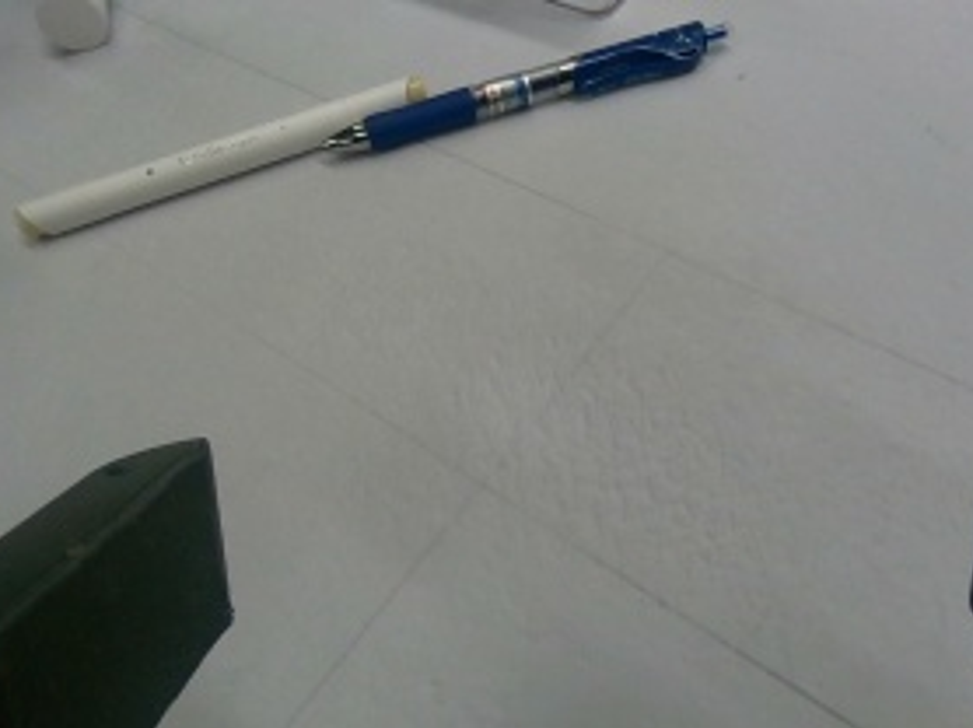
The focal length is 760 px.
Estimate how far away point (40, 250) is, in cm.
26.3
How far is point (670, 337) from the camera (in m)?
0.21
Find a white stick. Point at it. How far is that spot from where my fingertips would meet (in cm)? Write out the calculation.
Where the fingertips would meet: pixel (586, 477), depth ≈ 11.2 cm
White stick: pixel (295, 134), depth ≈ 26.5 cm
Forward = object depth − fingertip depth = 26.5 − 11.2 = 15.3 cm
Right of the fingertips ≈ -8.9 cm
Down from the fingertips ≈ -10.8 cm
Total distance = √(forward² + right² + down²) = √(15.3² + (-8.9)² + (-10.8)²) = 20.7 cm
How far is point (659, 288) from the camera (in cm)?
22.1
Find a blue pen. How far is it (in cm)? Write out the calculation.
Position in the image: (659, 57)
Edges: (335, 148), (722, 38)
Size in pixels = √((722 − 335)² + (148 − 38)²) = 402 px
Actual size ≈ 14.3 cm
Distance = focal length × actual size ÷ size in pixels = 760 × 14.3 ÷ 402 = 27.0 cm
